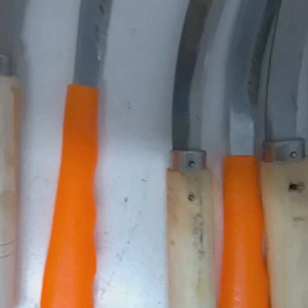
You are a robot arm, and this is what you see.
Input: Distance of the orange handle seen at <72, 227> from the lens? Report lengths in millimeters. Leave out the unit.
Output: 165
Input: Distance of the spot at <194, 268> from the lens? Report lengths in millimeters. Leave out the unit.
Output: 169
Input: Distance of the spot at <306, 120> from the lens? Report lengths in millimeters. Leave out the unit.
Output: 182
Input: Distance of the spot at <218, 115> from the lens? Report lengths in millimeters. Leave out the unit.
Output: 179
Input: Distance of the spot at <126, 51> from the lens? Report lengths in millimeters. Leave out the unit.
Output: 168
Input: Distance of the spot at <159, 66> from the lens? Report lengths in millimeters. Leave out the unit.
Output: 171
